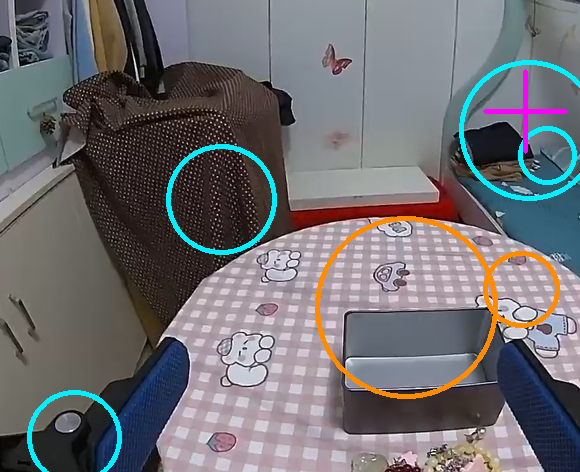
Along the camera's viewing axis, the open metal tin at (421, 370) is 14.0 inches out.
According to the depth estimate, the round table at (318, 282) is 20.0 inches from the camera.
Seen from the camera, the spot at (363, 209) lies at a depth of 57.8 inches.
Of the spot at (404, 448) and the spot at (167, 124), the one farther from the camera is the spot at (167, 124).
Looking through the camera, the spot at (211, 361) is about 15.7 inches away.
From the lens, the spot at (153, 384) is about 3.6 inches away.
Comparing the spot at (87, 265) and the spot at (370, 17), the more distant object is the spot at (370, 17).
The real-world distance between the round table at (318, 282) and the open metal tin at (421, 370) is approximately 7.6 inches.
